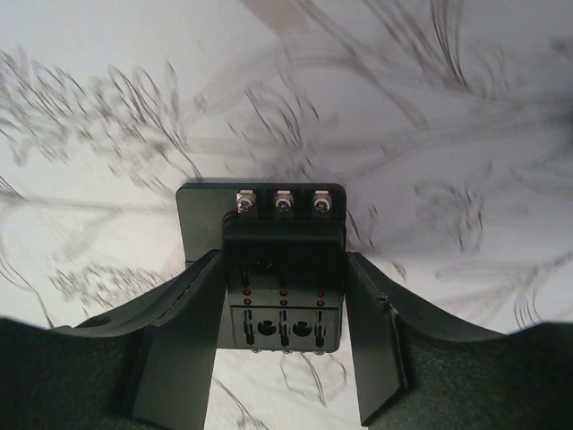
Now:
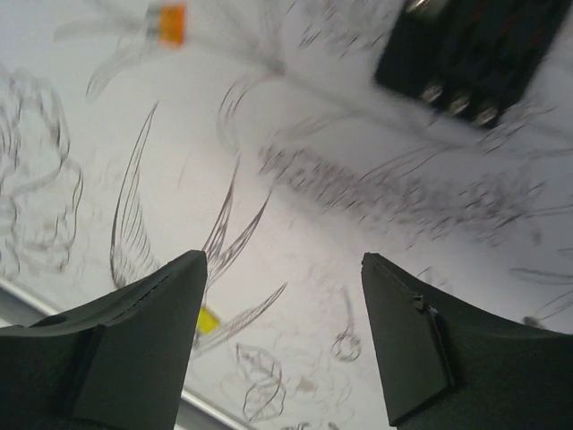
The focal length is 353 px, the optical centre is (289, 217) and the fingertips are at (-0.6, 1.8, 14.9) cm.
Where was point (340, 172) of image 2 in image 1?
[138, 274]
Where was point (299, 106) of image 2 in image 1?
[58, 223]
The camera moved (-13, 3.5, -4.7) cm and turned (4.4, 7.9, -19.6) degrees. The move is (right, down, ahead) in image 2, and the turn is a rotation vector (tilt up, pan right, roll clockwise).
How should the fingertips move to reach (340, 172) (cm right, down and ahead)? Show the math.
Same point in image 1: (138, 274)
Lens distortion: small
With the camera's turn undone = (138, 274) rotated by (-4.4, -7.9, 19.6) degrees = (59, 239)
Disparity in x = 59 − 340 = -281 px
Pixels from centre = 59 − 289 = -230 px
Depth = (focal length × move right − pixels from centre × move ahead) / disparity = (353 × (-13) − (-230) × (-4.7)) / (-281) = (-4589 − 1081) / (-281) = -5670 / (-281) = 20.2 cm
Right of the camera = (x − centre x) × depth / focal length = (340 − 289) × 20.2 / 353 = 2.9 cm
Down from the camera = (y − centre y) × depth / focal length = (172 − 217) × 20.2 / 353 = -2.6 cm
From the fingertips = (right, down, depth) − fingertips = (2.9, -2.6, 20.2) − (-0.6, 1.8, 14.9) = (3.5, -4.4, 5.3) cm
Would closing now pinch that exact spot? no
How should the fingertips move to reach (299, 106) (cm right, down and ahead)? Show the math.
Same point in image 1: (58, 223)
Lens distortion: small
With the camera's turn undone = (58, 223) rotated by (-4.4, -7.9, 19.6) degrees = (-8, 157)
Disparity in x = -8 − 299 = -307 px
Pixels from centre = -8 − 289 = -297 px
Depth = (focal length × move right − pixels from centre × move ahead) / disparity = (353 × (-13) − (-297) × (-4.7)) / (-307) = (-4589 − 1395.9) / (-307) = -5984.9 / (-307) = 19.5 cm
Right of the camera = (x − centre x) × depth / focal length = (299 − 289) × 19.5 / 353 = 0.6 cm
Down from the camera = (y − centre y) × depth / focal length = (106 − 217) × 19.5 / 353 = -6.1 cm
From the fingertips = (right, down, depth) − fingertips = (0.6, -6.1, 19.5) − (-0.6, 1.8, 14.9) = (1.2, -7.9, 4.6) cm
Would closing now pinch that exact spot? no
